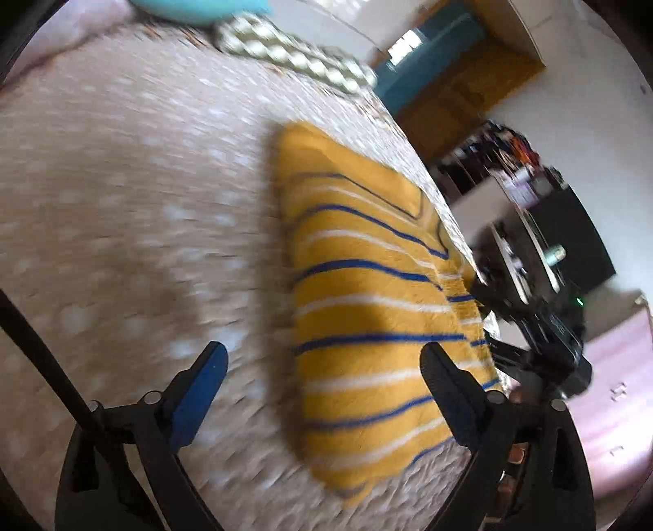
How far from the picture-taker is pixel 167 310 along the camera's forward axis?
0.381 ft

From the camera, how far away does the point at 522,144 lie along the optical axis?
1.330 m

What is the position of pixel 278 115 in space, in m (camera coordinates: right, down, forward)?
(-0.063, -0.206, 0.277)

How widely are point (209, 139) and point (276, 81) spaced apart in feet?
0.817

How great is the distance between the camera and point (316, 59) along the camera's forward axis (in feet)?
1.343

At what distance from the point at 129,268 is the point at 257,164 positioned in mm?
147

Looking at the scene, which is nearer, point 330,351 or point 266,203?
point 330,351

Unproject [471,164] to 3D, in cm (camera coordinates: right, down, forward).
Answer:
(121.6, -91.9, 172.4)

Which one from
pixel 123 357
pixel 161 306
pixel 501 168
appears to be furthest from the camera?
pixel 501 168

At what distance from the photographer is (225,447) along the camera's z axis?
0.329 ft

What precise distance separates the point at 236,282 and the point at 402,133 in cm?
68.4

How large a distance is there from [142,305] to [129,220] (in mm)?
57

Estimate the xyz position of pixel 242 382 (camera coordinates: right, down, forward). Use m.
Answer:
(-0.047, 0.061, 0.124)

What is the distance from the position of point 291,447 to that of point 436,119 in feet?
9.208

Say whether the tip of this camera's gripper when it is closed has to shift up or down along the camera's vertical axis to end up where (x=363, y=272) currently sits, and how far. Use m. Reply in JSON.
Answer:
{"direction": "up", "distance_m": 0.035}

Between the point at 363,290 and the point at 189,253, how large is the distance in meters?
0.108

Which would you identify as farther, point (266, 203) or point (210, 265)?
point (266, 203)

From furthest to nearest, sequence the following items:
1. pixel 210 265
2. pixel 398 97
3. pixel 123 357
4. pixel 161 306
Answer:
pixel 398 97 > pixel 210 265 > pixel 161 306 > pixel 123 357

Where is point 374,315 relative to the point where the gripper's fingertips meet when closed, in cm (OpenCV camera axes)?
(2.6, -1.1, 0.7)

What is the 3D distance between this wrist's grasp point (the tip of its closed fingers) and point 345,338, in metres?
0.010

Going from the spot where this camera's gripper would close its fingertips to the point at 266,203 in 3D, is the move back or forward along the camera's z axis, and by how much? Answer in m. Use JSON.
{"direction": "forward", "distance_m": 0.064}

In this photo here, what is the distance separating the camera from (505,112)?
145.7 centimetres

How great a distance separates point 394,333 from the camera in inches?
5.44

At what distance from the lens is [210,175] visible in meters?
0.173

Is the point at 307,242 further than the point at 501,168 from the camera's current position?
No

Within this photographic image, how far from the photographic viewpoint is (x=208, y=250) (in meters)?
0.147

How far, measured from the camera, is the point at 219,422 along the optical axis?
106mm
